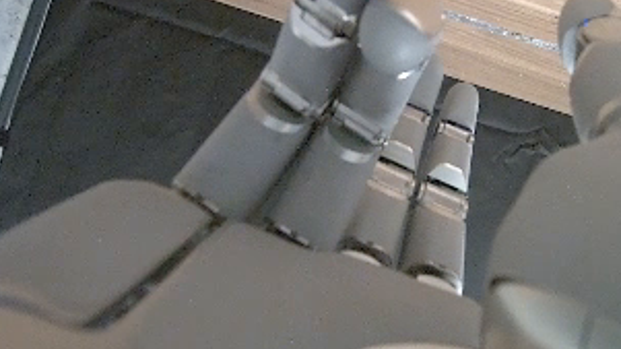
Pick the nearer of the surface at [518, 139] and the surface at [527, 42].
(A) the surface at [518, 139]
(B) the surface at [527, 42]
-> B
Tell me the distance between the surface at [518, 139] and the surface at [527, 42].
(A) 16.7 cm
(B) 10.5 cm
(C) 6.6 cm
(D) 26.6 cm
-> D
Say the depth of the surface at [143, 143].
(A) 34.5 cm
(B) 73.5 cm
-> B
Find the distance between the surface at [170, 87] and the camera.
(A) 72.6 cm
(B) 22.1 cm
(C) 40.0 cm
-> A
